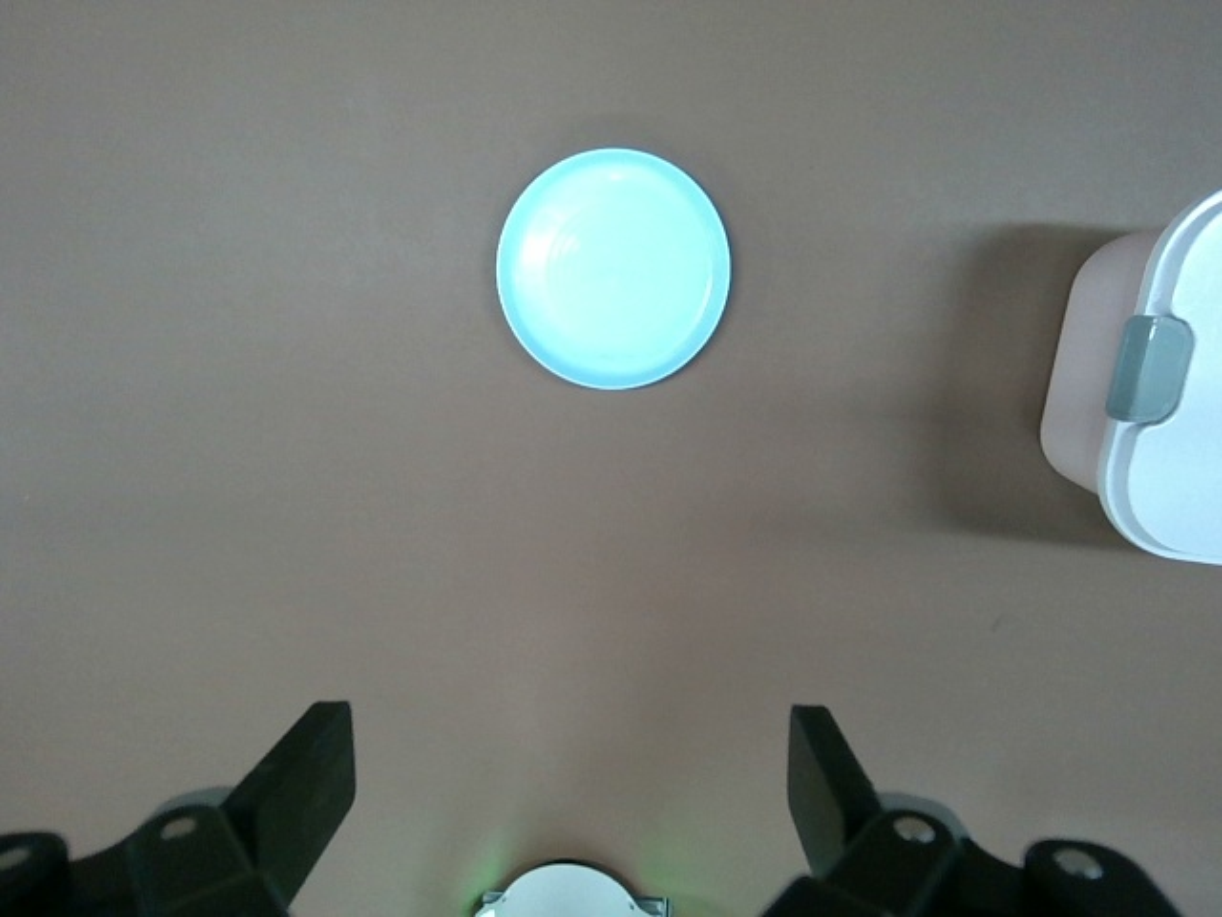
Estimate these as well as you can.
Q: the light blue plate at pixel 613,256 how wide
No need to be exact. Tell me briefly.
A: Just about 19 centimetres.
Q: Estimate the camera's range to the light blue plate at pixel 613,256. No need to be exact. Answer in a sentence.
A: I'd say 60 centimetres.
